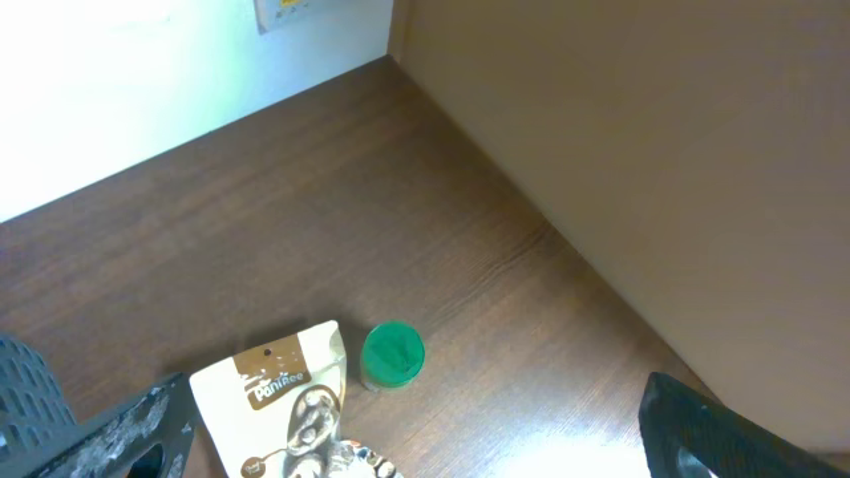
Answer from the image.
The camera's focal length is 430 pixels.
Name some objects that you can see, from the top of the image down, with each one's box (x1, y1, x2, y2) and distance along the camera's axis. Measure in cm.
green cup: [361, 321, 425, 392]; 44.9 cm
white snack bag: [190, 321, 347, 478]; 45.5 cm

